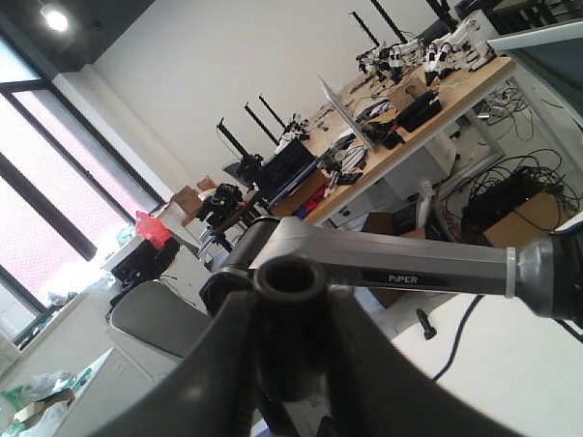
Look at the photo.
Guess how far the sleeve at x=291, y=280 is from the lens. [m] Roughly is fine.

0.1 m

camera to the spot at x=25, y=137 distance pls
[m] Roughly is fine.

4.3 m

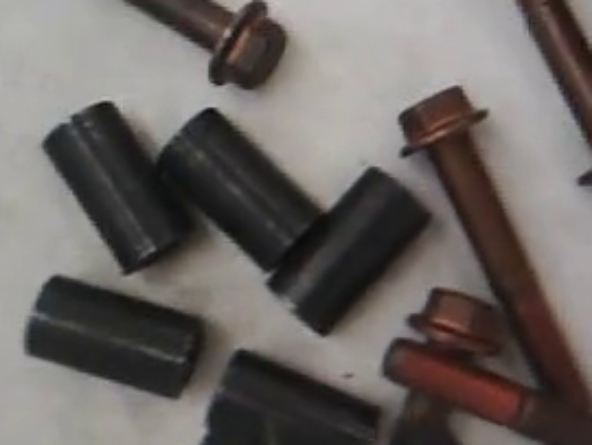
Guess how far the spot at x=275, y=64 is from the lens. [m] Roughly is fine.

0.2 m

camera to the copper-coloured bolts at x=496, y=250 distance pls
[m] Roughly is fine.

0.2 m

